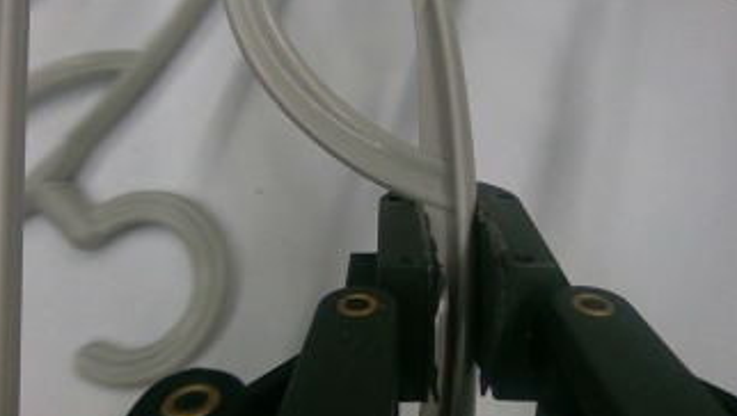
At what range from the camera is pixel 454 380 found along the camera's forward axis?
85 mm

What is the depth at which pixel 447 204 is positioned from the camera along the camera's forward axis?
0.306ft

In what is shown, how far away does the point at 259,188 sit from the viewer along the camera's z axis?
0.19 m

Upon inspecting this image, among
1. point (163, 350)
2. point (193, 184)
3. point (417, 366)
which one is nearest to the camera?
point (417, 366)

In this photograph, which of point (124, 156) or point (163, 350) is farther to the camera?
point (124, 156)

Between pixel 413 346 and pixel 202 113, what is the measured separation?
0.16m

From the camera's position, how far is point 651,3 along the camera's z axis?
0.18 meters

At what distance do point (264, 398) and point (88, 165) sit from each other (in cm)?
17.5

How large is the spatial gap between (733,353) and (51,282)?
230mm

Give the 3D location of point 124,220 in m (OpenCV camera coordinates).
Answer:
(-0.089, 0.004, 0.188)

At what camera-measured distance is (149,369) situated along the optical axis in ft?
0.56

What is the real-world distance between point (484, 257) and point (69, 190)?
0.575 feet

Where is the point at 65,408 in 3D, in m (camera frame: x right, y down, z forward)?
(-0.100, 0.066, 0.172)

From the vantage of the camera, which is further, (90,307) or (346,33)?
(346,33)

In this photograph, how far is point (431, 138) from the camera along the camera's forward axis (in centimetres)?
9.7

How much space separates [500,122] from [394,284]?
0.393ft

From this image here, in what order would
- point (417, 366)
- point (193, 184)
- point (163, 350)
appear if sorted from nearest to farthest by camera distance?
point (417, 366) < point (163, 350) < point (193, 184)

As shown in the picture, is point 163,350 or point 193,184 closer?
point 163,350

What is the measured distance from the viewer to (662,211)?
0.16 meters

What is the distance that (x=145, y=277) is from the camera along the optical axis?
183mm

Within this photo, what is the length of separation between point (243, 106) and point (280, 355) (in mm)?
98

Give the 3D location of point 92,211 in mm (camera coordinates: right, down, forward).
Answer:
(-102, 1, 190)

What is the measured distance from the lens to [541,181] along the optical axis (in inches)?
6.66
